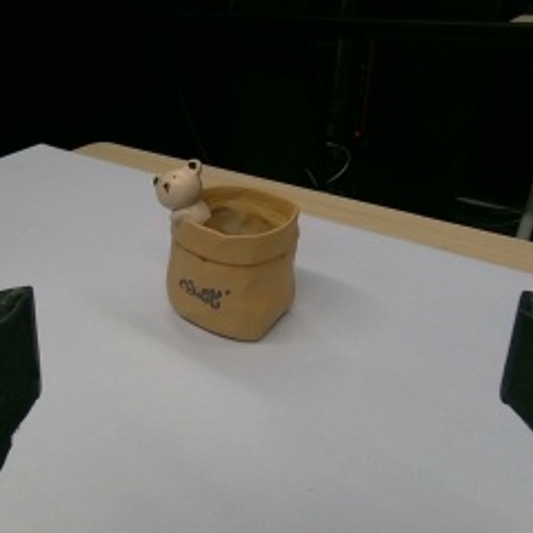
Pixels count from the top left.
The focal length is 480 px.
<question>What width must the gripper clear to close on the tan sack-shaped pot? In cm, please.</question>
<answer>7.6 cm.</answer>
